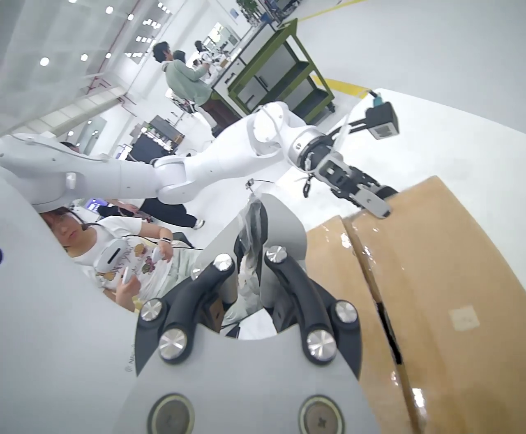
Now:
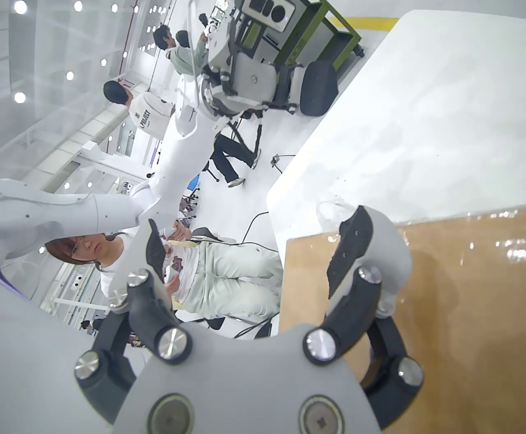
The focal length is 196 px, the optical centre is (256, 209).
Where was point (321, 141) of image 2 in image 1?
hidden
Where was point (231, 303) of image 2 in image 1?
hidden
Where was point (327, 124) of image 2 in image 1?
hidden
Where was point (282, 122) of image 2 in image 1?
hidden
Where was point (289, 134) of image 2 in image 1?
hidden
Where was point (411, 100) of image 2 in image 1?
[372, 148]
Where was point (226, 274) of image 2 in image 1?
hidden
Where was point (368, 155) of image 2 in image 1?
hidden
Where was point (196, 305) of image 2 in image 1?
hidden
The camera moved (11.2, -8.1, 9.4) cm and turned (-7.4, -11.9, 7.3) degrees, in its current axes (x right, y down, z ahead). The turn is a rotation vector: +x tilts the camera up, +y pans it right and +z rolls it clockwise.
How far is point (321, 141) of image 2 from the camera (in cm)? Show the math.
Same point in image 1: hidden, so can't triangulate
Depth by eye ≈ 50.5 cm
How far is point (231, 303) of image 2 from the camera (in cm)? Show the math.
Same point in image 1: hidden, so can't triangulate
Depth by eye ≈ 88.0 cm
